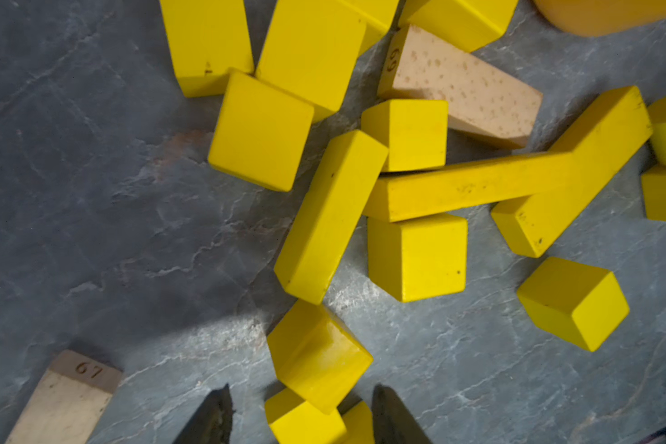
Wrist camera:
How deep is the yellow bar at pixel <491, 180> relative to the fingertips, in the gripper's pointing direction? Use meters. A rough figure will do. Number only. 0.06
Q: lateral offset of the yellow bar at pixel <491, 180> from the end effector's fingertips. Use meters. A rough figure will do. Number only. Positive means left. -0.08
does the tool need to go right to center on the small yellow block at pixel <322, 359> Yes.
Is the small yellow block at pixel <322, 359> still farther away than 0.01 metres along the line the tool tip is pointing? Yes.
